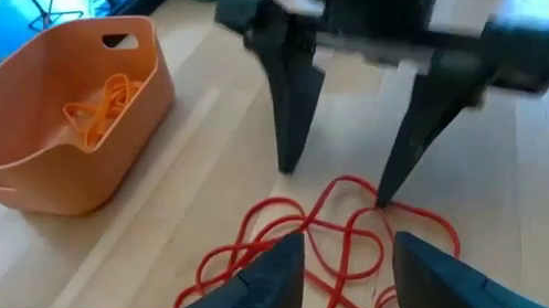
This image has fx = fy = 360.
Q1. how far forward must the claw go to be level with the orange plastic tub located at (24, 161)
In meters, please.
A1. 0.075 meters

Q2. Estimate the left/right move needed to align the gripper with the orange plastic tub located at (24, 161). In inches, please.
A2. 6.1 inches to the left

